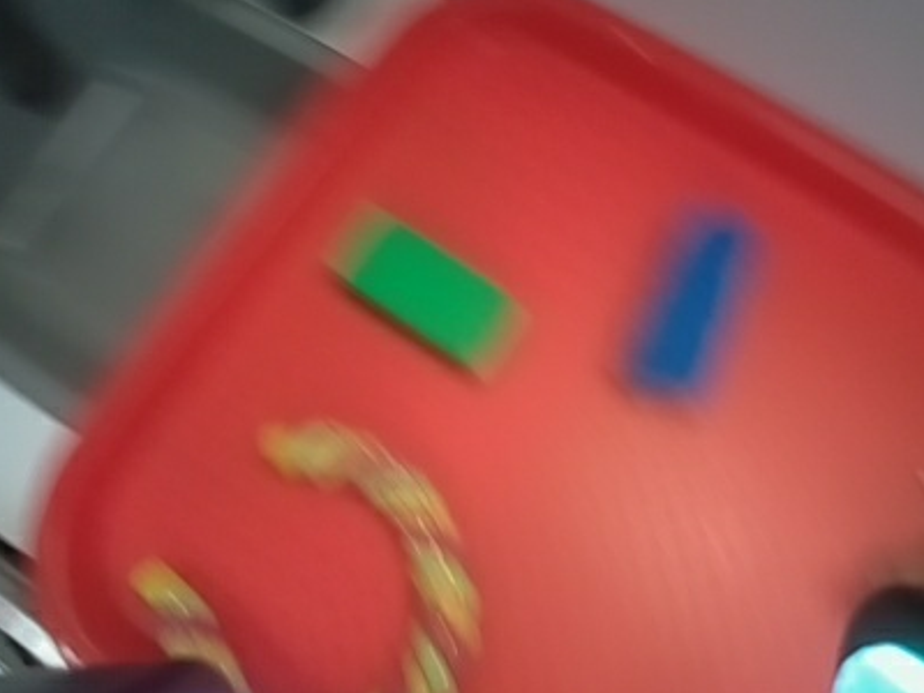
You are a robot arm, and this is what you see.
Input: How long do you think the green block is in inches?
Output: Roughly 2.5 in at its longest.
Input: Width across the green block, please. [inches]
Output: I'd estimate 1.2 in.
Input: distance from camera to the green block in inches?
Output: 10.4 in, roughly.
